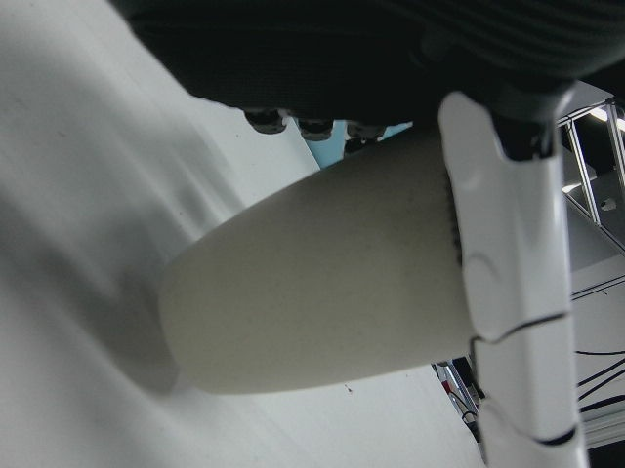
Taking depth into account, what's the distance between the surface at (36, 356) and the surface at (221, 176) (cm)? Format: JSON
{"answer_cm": 17.9}
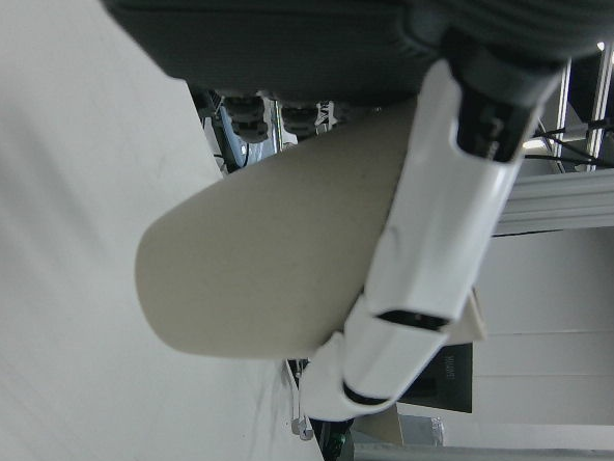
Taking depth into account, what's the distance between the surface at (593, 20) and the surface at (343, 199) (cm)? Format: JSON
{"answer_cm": 6.8}
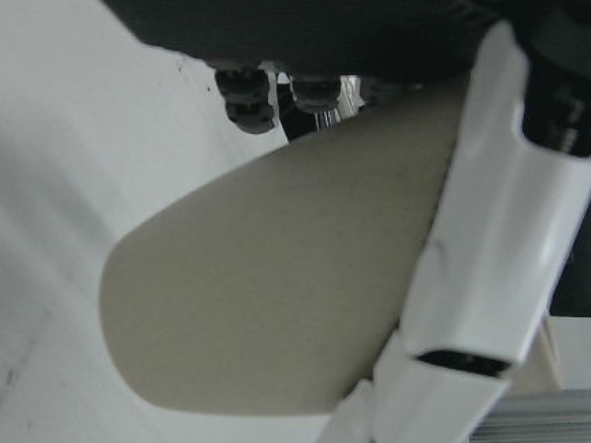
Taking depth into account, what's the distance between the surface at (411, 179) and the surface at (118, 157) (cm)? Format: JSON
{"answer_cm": 29.2}
